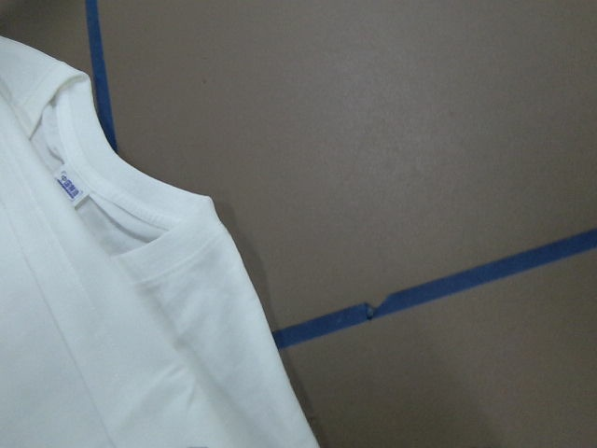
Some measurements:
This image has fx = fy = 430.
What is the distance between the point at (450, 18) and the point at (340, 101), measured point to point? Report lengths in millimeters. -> 96 mm.
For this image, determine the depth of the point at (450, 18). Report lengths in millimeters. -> 290 mm.
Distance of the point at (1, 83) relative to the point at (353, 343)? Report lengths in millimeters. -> 323 mm.
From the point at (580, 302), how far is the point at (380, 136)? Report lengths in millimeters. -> 140 mm.
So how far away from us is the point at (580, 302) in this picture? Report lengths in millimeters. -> 216 mm.
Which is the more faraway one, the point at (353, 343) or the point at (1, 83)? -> The point at (1, 83).
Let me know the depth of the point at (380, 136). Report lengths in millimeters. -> 266 mm.
